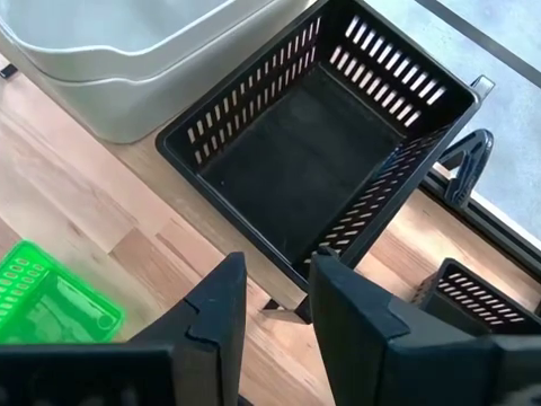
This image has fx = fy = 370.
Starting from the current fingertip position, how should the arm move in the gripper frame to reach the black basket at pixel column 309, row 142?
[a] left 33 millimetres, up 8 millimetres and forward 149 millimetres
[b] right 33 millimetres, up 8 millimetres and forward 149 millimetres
[b] right 33 millimetres, up 8 millimetres and forward 149 millimetres
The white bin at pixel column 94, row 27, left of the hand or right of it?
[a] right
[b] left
[b] left
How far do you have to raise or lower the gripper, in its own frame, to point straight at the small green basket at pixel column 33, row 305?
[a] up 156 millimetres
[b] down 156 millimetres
[b] down 156 millimetres
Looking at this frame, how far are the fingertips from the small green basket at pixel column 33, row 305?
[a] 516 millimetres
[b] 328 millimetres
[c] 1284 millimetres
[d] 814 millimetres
[b] 328 millimetres
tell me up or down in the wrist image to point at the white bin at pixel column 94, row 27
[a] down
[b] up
[b] up
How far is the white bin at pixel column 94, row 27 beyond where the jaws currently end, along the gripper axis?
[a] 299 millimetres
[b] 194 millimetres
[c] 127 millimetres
[b] 194 millimetres
